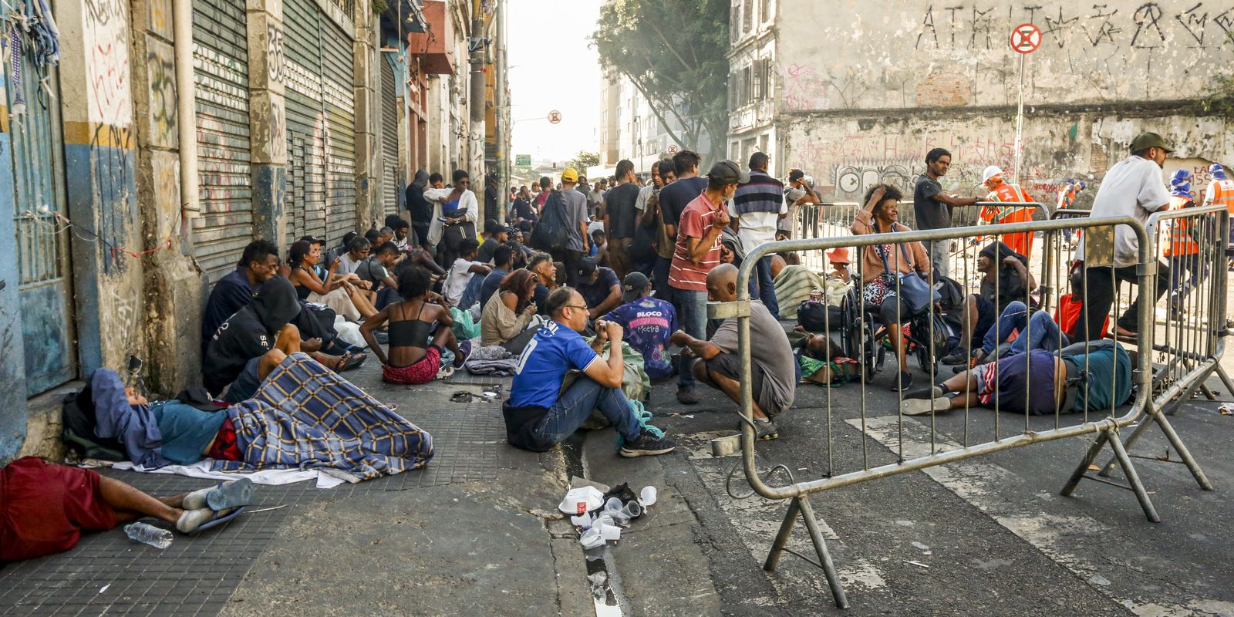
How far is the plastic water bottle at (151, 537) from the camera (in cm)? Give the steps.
Edges: (124, 526), (172, 541)
Actual size ~ 20.0 cm
Size in the image = sqrt((172 - 124)**2 + (541 - 526)**2) = 50 px
Focal length ~ 970 px
Depth = focal length * actual size / size in the image = 970 * 20.0 / 50 = 388.0 cm
